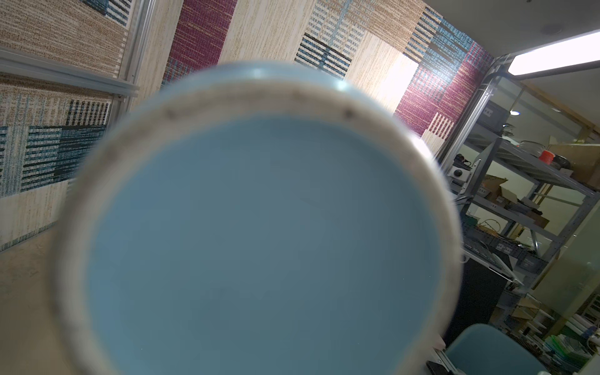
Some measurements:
> Which one is deeper in the image, pixel (437, 99) or pixel (82, 127)? Answer in a sentence.
Of the two, pixel (82, 127) and pixel (437, 99), the farther is pixel (437, 99).
> Estimate the camera's range to pixel (296, 56). Answer in a sentence.
The range from the camera to pixel (296, 56) is 0.627 m.
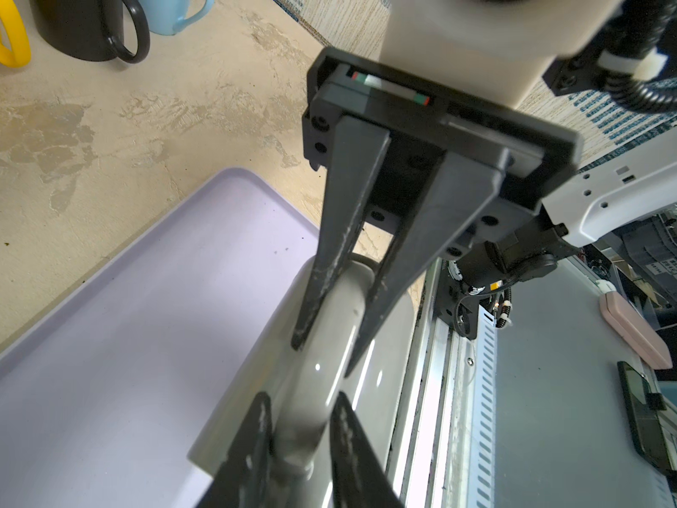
> Which one is deeper in the image, pixel (638, 378) or pixel (26, 95)? Answer in a sentence.
Of the two, pixel (26, 95) and pixel (638, 378), the farther is pixel (638, 378).
> Estimate the camera's range to pixel (496, 158). Answer in a sentence.
The range from the camera to pixel (496, 158) is 0.107 m.
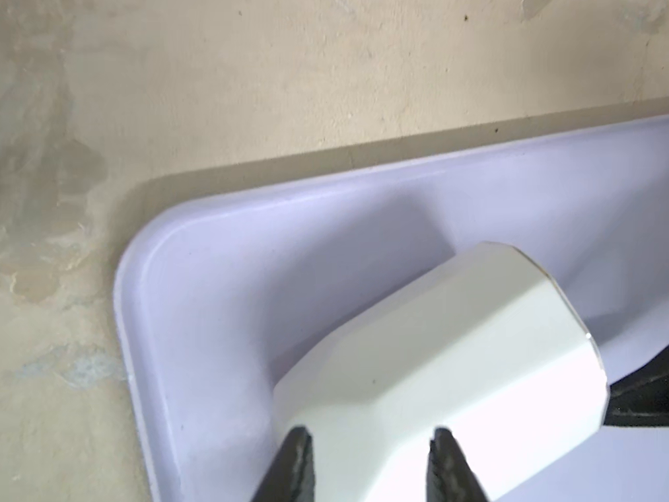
> Which one is deeper in the image, pixel (170, 272) or pixel (594, 275)? Answer in a sentence.
Of the two, pixel (594, 275) and pixel (170, 272), the farther is pixel (594, 275).
> Estimate the camera's range to pixel (154, 163). Answer in a sentence.
The range from the camera to pixel (154, 163) is 0.182 m.
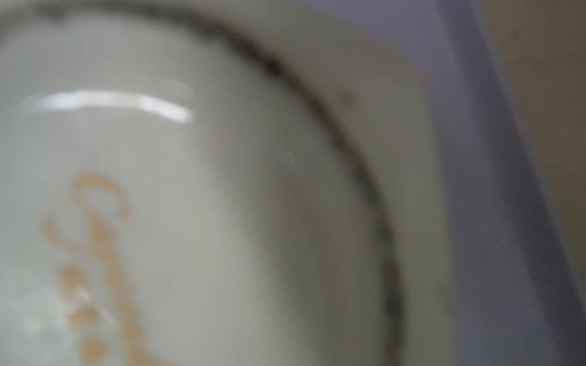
> Estimate the camera's range to pixel (575, 311). Answer in a sentence.
The range from the camera to pixel (575, 311) is 0.153 m.
